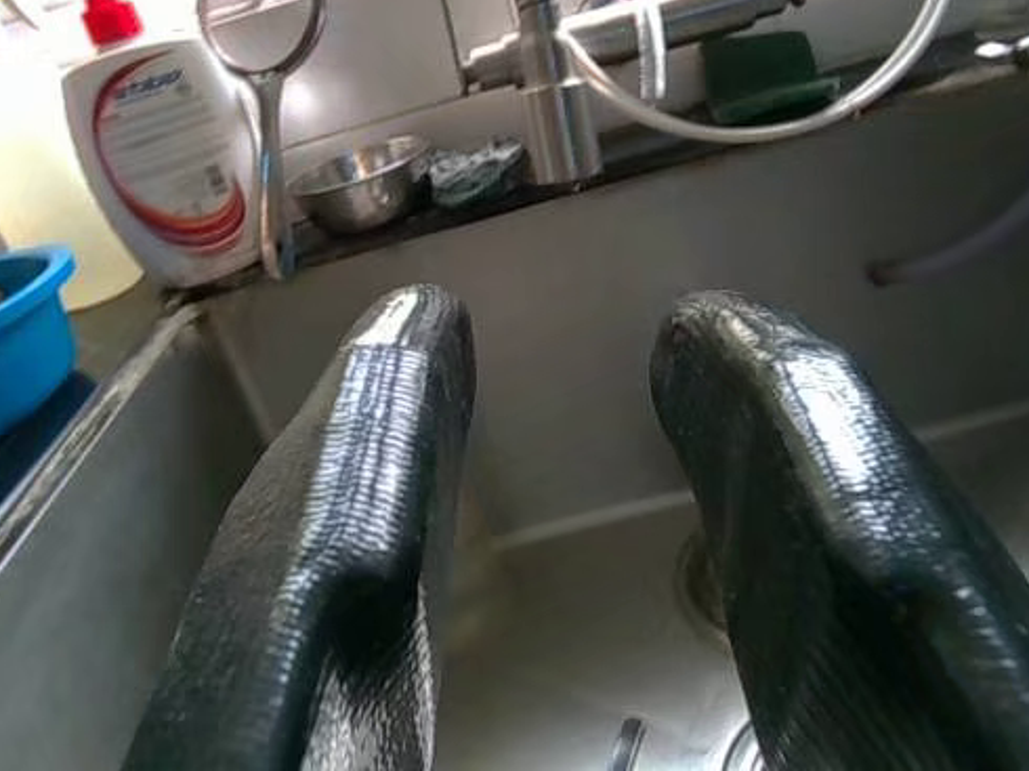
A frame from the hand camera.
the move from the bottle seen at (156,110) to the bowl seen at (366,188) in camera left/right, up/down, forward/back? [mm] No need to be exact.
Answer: right 110, down 40, forward 21
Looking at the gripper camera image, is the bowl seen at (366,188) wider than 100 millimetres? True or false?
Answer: false
